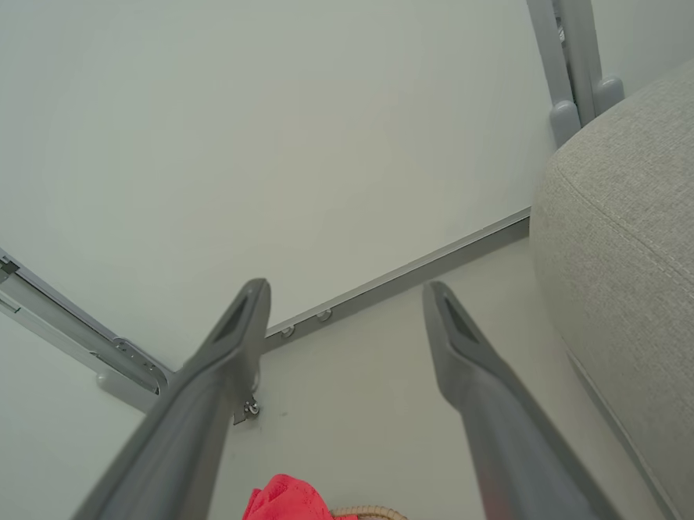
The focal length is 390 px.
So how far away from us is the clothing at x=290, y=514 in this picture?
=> 16.5 inches
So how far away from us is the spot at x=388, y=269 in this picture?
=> 30.1 inches
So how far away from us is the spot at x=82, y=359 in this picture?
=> 27.5 inches
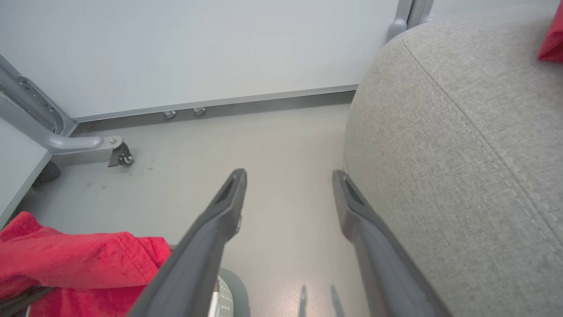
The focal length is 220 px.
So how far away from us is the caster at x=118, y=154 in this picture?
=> 22.5 inches
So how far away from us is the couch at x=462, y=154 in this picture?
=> 6.0 inches
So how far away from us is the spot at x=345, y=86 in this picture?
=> 23.9 inches
